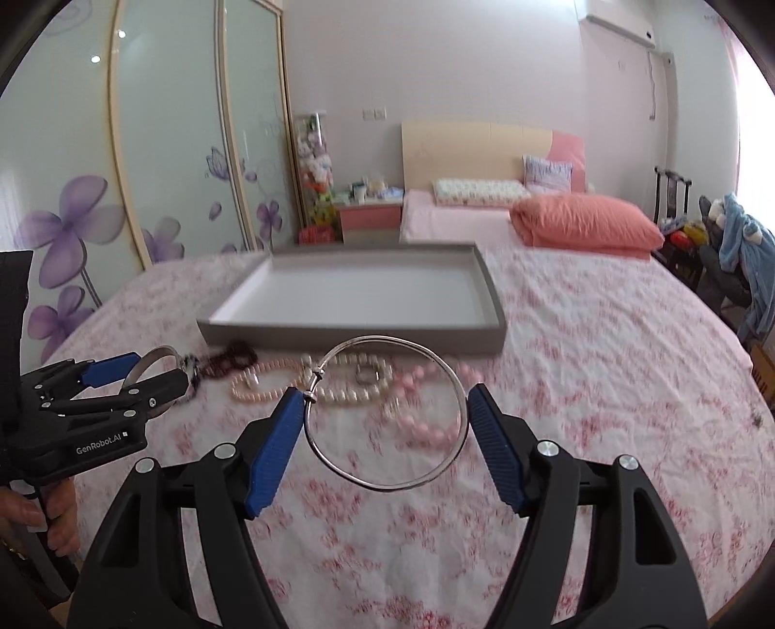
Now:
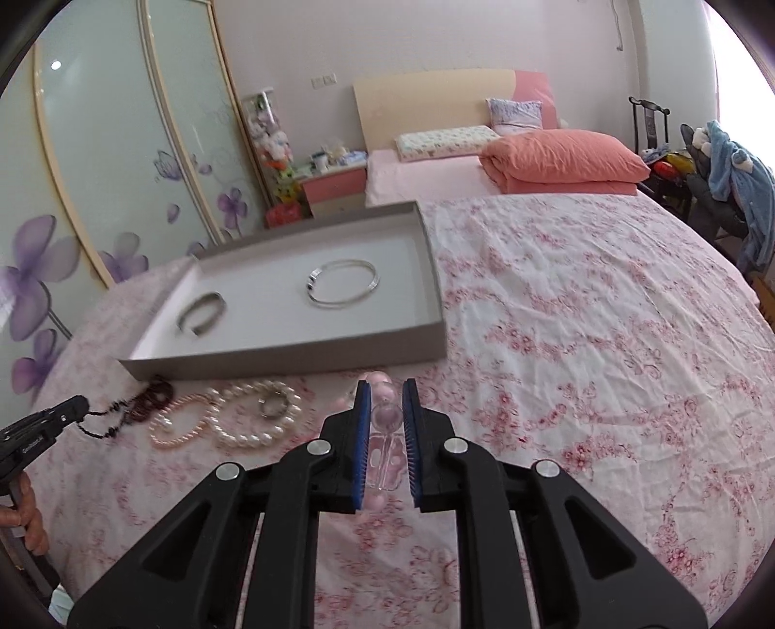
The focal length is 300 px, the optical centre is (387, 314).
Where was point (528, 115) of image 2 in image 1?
[559, 176]
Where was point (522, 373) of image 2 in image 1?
[552, 370]
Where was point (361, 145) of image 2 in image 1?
[400, 183]
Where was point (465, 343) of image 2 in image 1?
[513, 347]
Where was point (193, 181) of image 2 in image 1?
[238, 184]
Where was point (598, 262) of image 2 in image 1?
[608, 307]
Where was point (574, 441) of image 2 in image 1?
[588, 415]
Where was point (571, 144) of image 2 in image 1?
[596, 210]
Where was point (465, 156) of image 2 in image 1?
[497, 209]
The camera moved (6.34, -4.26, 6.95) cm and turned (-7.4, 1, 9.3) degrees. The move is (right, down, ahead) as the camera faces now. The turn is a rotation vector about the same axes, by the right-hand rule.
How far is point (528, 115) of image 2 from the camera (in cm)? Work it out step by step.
Same point in image 1: (559, 176)
Lens distortion: too large to triangulate
Estimated depth ≈ 158.5 cm
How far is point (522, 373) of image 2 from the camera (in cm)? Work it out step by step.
Same point in image 1: (552, 370)
Lens distortion: too large to triangulate
Estimated depth ≈ 17.6 cm
